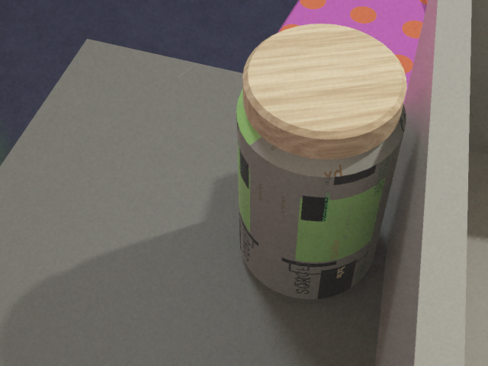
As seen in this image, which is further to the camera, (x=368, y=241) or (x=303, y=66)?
(x=368, y=241)

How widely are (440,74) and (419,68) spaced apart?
64 millimetres

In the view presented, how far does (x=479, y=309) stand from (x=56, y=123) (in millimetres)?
250

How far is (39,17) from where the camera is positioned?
1752mm

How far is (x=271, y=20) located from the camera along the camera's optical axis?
173.9 cm

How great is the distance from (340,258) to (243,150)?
0.223 feet

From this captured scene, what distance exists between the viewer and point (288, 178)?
277 mm

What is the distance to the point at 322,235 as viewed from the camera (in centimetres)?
30.2

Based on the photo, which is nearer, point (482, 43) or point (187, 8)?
point (482, 43)

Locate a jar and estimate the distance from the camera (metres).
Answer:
(316, 156), 0.267 metres

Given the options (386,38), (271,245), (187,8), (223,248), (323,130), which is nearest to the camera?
(323,130)

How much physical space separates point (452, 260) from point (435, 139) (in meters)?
0.049

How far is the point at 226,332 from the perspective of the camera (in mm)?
341

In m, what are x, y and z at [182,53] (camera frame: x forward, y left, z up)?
(1.671, 0.139, 0.294)

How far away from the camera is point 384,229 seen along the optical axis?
375 mm

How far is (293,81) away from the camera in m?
0.274

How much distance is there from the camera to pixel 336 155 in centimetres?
26.6

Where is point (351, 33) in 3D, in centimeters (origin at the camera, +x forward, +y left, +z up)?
(29.0, -4.3, 5.9)
